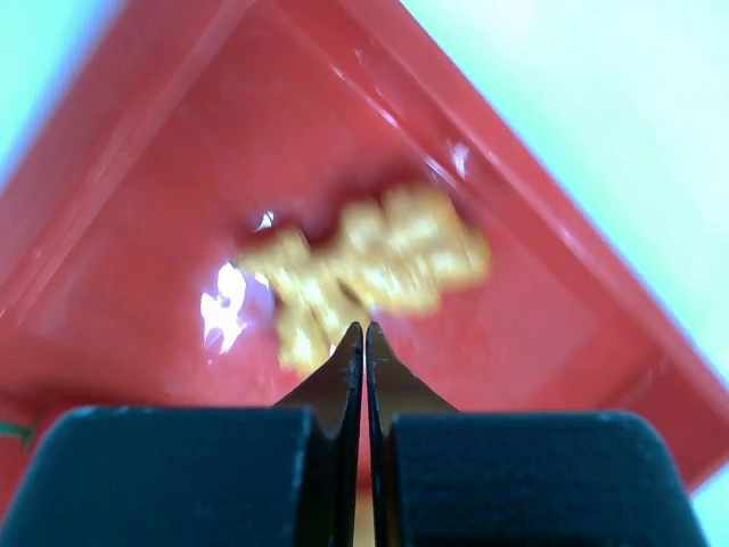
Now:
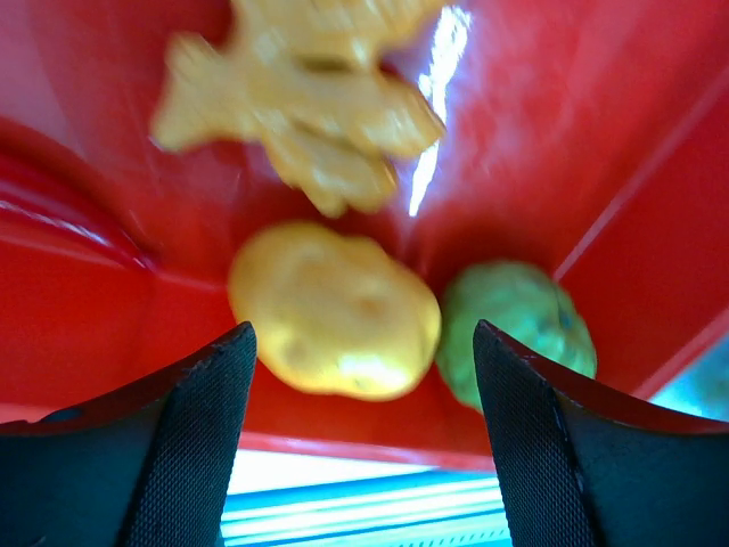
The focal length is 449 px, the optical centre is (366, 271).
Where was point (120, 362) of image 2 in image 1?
out of view
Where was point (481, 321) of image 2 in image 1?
on the gripper
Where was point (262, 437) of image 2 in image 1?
out of view
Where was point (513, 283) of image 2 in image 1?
out of view
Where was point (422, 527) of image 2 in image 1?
out of view
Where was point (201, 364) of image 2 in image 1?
on the gripper
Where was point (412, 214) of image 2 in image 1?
hidden
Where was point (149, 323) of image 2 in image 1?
out of view
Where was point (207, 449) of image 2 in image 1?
on the gripper
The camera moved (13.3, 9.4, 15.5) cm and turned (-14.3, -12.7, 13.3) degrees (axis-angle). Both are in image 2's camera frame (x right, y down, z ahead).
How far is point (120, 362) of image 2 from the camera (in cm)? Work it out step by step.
Same point in image 1: out of view, so can't triangulate
Depth ≈ 16.5 cm
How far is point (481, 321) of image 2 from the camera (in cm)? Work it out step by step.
Same point in image 1: it moves with the camera, so can't triangulate
Depth ≈ 14.5 cm
